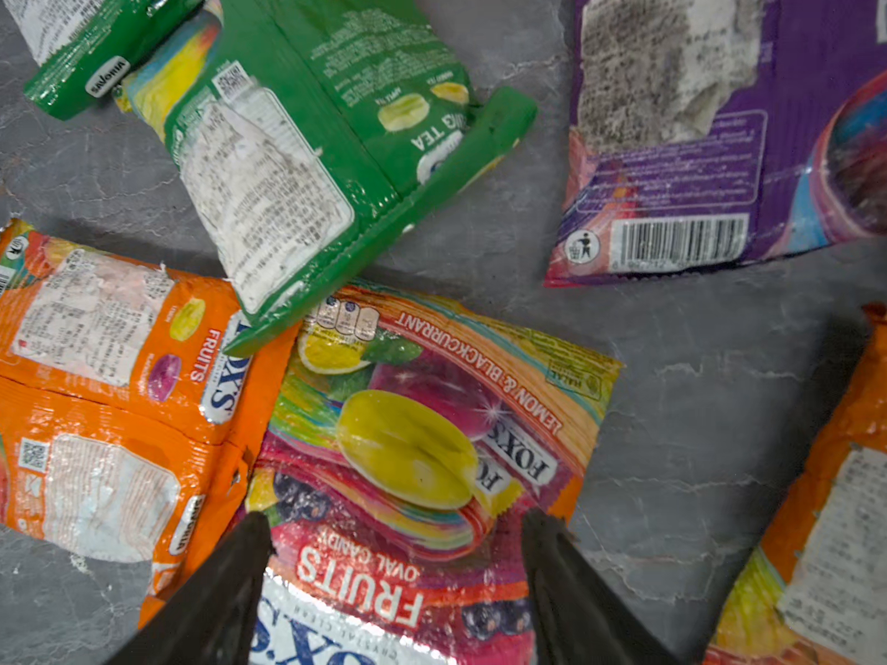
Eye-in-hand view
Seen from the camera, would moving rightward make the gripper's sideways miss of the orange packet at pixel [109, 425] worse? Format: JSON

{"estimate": "yes"}

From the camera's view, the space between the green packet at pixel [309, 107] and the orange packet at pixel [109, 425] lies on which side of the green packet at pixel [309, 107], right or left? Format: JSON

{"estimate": "left"}

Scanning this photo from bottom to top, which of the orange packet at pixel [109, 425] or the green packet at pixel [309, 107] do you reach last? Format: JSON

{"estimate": "the green packet"}

